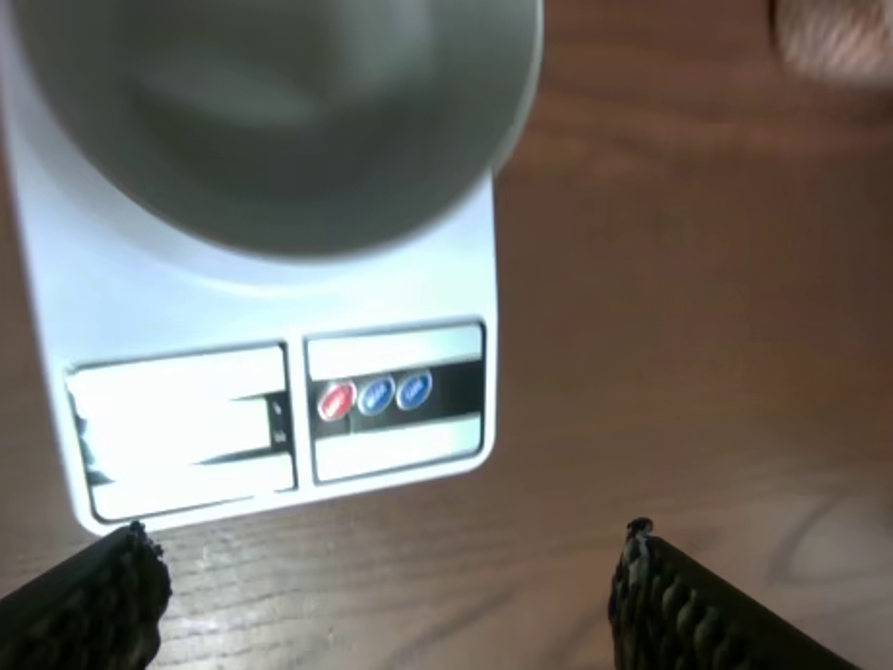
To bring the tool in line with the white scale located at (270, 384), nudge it left.
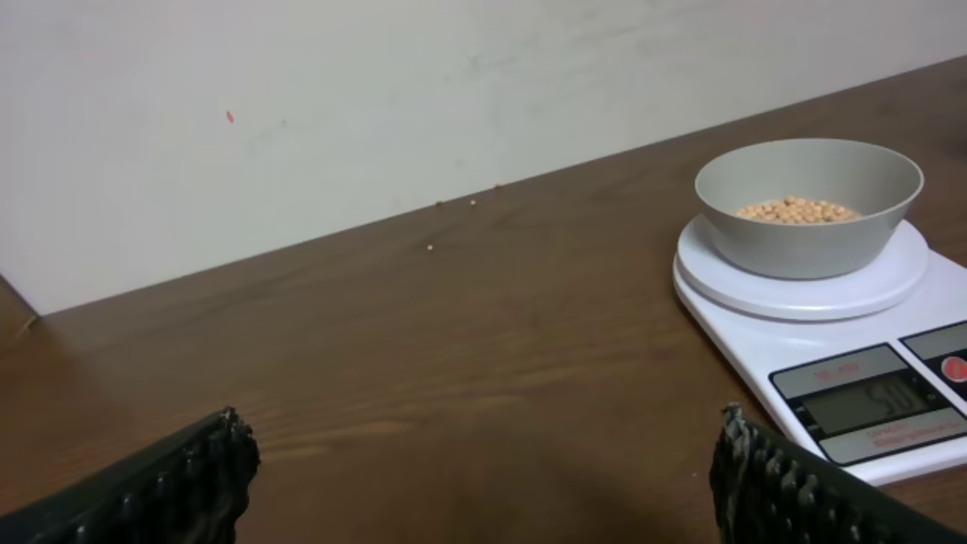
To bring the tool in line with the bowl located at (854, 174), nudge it right.
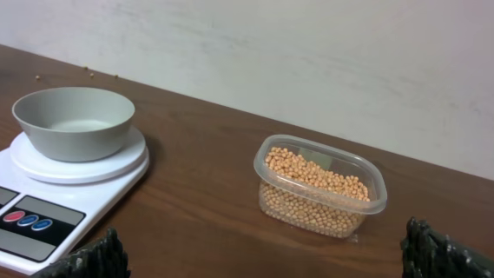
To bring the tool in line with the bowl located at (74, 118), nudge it left.
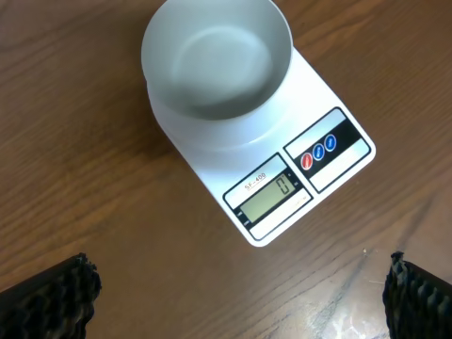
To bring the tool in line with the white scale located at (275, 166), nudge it right.
